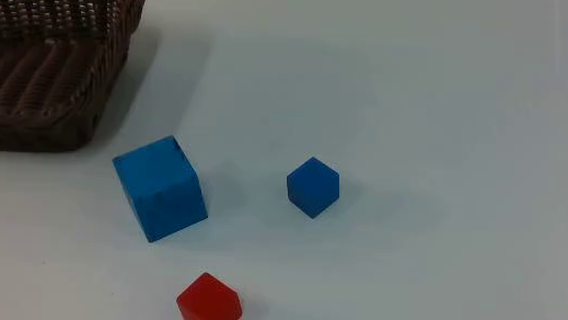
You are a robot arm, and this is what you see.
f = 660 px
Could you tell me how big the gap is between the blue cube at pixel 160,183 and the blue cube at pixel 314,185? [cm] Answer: approximately 6cm
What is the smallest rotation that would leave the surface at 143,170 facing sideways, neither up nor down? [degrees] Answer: approximately 90°
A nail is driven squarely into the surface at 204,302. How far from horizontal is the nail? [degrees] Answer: approximately 88°
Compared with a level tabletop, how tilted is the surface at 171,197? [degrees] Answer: approximately 88°
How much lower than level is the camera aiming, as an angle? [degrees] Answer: approximately 45°
